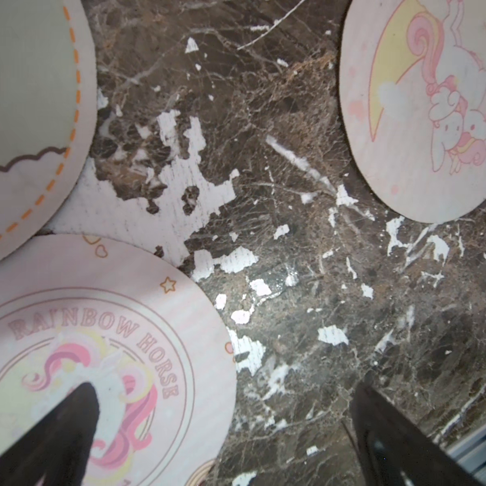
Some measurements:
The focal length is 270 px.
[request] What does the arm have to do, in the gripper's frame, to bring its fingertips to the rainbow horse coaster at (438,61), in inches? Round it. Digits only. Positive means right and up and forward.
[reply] [6, 4, 6]
